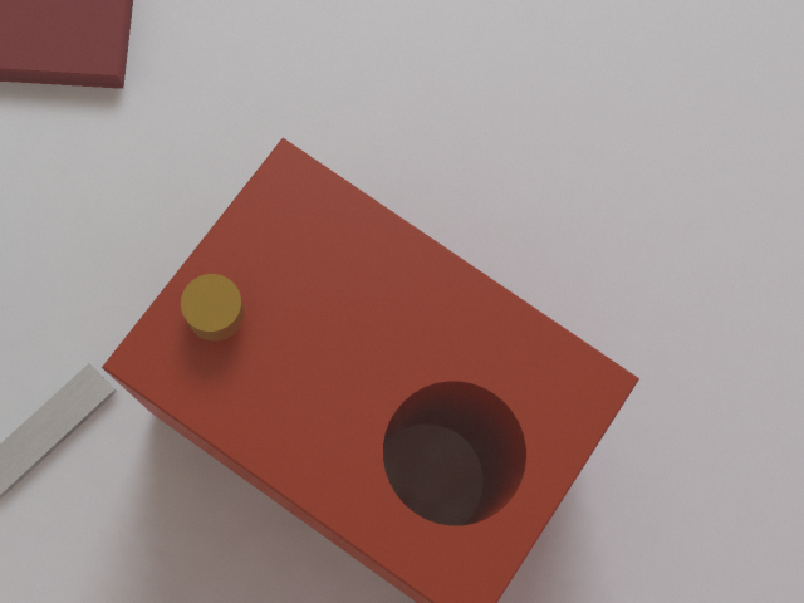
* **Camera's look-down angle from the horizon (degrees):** 75
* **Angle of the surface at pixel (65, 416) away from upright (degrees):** 90
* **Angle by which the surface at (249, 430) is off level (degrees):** 0
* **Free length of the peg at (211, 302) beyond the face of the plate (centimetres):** 0.9
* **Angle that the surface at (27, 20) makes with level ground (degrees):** 0
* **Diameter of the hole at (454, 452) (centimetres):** 3.2
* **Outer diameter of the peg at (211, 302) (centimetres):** 1.3
